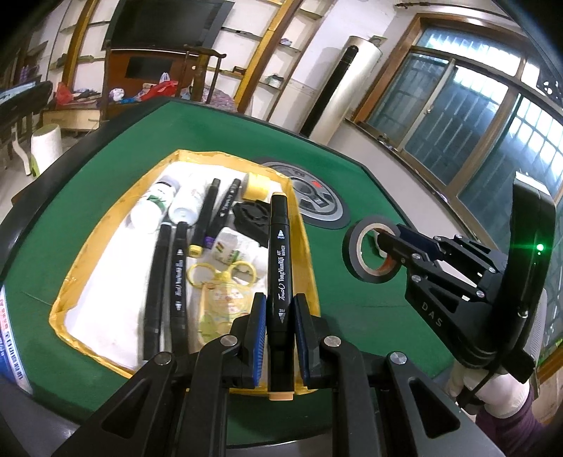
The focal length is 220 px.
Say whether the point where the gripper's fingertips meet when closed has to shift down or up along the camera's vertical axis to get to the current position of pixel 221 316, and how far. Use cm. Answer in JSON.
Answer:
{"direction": "down", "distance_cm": 2.3}

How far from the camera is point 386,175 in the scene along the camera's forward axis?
59.49 inches

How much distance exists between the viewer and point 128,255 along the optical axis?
0.543 ft

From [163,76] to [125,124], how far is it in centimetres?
195.1

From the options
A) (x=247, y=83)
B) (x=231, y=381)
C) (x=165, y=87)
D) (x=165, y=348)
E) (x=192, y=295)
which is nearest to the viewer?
(x=231, y=381)

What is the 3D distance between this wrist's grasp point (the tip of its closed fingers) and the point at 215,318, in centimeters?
5.7

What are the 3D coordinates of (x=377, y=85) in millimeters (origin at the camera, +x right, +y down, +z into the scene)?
(1008, -1583, 1586)

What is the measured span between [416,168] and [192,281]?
1.723 metres

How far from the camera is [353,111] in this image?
1.889 meters

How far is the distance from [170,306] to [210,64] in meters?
2.371

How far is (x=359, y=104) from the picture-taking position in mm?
1811

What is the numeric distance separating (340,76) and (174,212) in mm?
2085

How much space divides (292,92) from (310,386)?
2.528 m

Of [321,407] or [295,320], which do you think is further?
[321,407]

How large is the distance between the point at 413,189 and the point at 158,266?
1582 mm

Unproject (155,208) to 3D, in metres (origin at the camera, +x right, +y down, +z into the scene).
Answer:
(-0.120, -0.033, 0.186)

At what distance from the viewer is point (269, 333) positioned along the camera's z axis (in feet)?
0.340

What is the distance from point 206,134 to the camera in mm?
437

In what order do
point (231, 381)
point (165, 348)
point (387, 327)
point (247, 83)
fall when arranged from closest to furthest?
point (231, 381), point (165, 348), point (387, 327), point (247, 83)

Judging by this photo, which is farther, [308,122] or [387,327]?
[308,122]

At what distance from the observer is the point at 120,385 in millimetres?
98

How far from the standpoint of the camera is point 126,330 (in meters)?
0.124

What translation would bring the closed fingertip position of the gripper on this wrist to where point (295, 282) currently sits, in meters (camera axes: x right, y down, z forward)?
(0.017, 0.005, 0.077)

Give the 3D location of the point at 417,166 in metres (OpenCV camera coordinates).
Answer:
(1.065, -0.579, 1.333)

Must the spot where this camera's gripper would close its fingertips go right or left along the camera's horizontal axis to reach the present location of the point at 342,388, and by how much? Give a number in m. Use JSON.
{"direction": "right", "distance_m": 0.020}

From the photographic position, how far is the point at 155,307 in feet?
0.464

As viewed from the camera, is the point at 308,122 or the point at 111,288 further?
the point at 308,122
